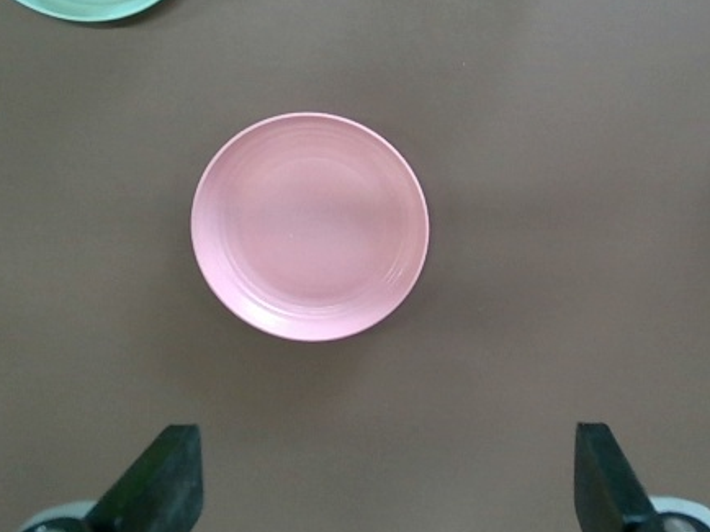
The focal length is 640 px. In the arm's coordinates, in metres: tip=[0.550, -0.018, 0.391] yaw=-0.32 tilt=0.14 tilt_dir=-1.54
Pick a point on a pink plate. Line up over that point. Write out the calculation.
Pink plate: at (311, 218)
Spot straight below the gripper: (395, 172)
Error right in the image ≈ -0.075 m
Error up in the image ≈ -0.041 m
Image right, in the arm's axes = (cos(yaw), sin(yaw)) = (cos(-0.32), sin(-0.32)) = (0.949, -0.315)
Image up, in the arm's axes = (-sin(yaw), cos(yaw)) = (0.315, 0.949)
Move = error right · image right + error up · image up = -0.075 · (0.949, -0.315) + (-0.041) · (0.315, 0.949) = (-0.084, -0.015) m
New position = tip + move = (0.550, -0.018) + (-0.084, -0.015) = (0.466, -0.033) m
Distance to move = √((-0.084)² + (-0.015)²) = 0.085 m
Already lined up (within 0.02 m)? 0.085 ≥ 0.02, so no
